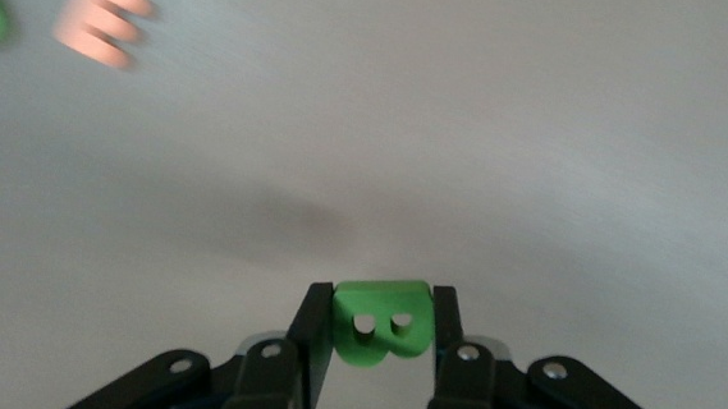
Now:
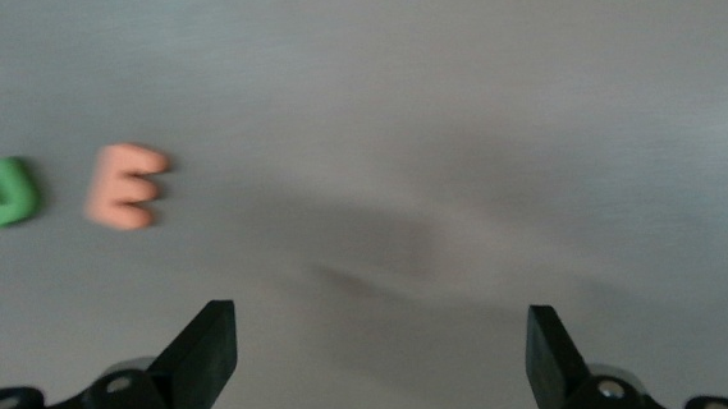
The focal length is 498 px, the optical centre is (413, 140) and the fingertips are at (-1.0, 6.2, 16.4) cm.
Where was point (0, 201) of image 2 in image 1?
out of view
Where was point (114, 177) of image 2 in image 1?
[92, 1]
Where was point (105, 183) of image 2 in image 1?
[81, 3]
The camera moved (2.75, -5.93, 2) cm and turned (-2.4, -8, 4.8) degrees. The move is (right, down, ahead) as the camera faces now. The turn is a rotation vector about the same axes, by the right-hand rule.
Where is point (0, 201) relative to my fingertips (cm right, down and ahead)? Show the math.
Match in image 1: out of view, so can't triangulate
Depth ≈ 19.5 cm
Right of the camera ≈ -16.4 cm
Down from the camera ≈ 2.4 cm
Offset = (right, down, depth) - fingertips = (-16.4, 2.4, 19.5) - (-1.0, 6.2, 16.4) = (-15.4, -3.8, 3.1) cm
Would closing now pinch that exact spot? no
